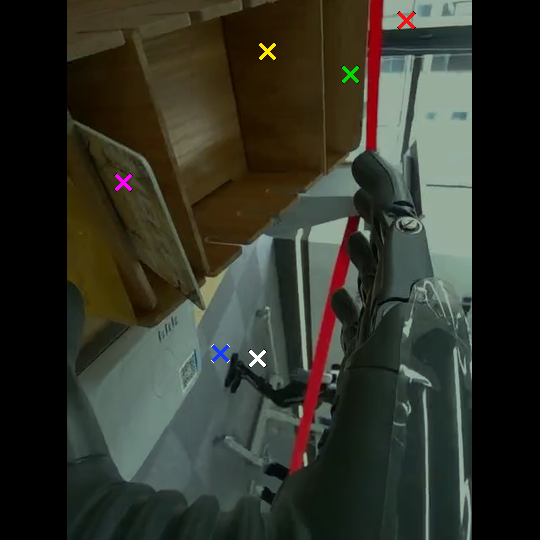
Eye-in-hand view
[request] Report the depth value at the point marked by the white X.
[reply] Around 354 centimeters.
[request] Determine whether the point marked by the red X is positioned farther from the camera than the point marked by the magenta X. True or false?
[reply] True.
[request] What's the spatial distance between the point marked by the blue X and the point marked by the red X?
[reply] Around 320 centimeters.
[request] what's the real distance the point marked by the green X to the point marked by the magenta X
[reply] Around 16 centimeters.
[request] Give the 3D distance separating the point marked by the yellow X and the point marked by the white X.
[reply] Around 349 centimeters.
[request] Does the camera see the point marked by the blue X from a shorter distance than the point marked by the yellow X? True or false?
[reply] False.
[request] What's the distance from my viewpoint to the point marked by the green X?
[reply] Around 20 centimeters.
